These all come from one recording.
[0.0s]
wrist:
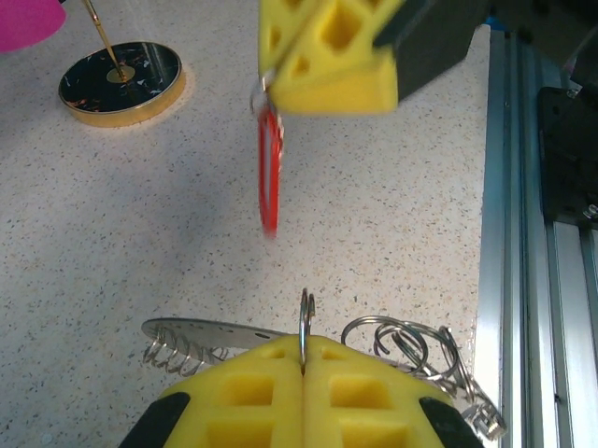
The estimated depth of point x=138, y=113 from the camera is 0.432 meters.
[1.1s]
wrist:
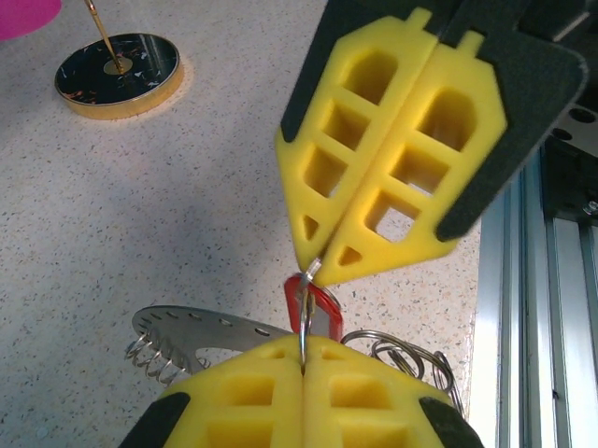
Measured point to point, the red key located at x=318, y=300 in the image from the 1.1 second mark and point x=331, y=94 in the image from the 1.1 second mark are 0.052 meters apart.
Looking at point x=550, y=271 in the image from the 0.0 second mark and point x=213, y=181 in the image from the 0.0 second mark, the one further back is point x=213, y=181 in the image from the 0.0 second mark.
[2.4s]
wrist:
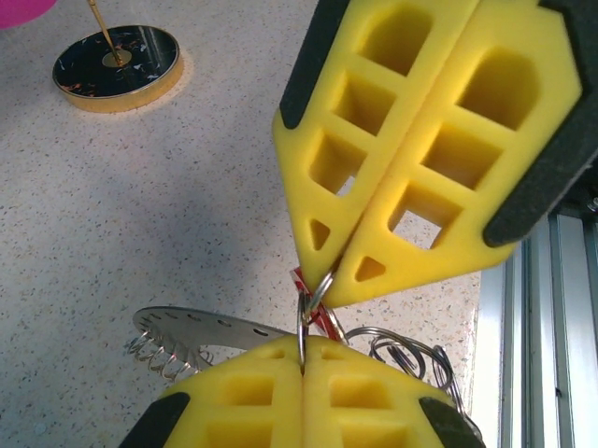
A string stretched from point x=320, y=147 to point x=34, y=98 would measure 0.517 meters.
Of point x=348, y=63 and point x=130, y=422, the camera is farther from point x=130, y=422.
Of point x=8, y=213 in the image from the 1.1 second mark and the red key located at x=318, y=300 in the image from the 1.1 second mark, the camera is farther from point x=8, y=213 in the image from the 1.1 second mark.
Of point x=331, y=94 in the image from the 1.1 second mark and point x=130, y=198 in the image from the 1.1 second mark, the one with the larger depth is point x=130, y=198 in the image from the 1.1 second mark.
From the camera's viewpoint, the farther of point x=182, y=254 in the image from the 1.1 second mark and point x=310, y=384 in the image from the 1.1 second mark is point x=182, y=254 in the image from the 1.1 second mark.
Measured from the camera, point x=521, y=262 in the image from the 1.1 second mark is 0.318 meters away.
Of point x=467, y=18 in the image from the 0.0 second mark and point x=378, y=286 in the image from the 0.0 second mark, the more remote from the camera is point x=378, y=286 in the image from the 0.0 second mark.
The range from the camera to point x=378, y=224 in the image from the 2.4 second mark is 0.068 meters.
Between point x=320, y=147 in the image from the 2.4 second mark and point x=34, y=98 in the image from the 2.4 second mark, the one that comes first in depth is point x=320, y=147 in the image from the 2.4 second mark.
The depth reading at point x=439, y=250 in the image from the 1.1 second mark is 0.077 meters.
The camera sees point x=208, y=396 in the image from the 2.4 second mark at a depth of 0.063 meters.
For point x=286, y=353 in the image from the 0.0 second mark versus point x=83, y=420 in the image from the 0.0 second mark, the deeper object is point x=83, y=420 in the image from the 0.0 second mark.
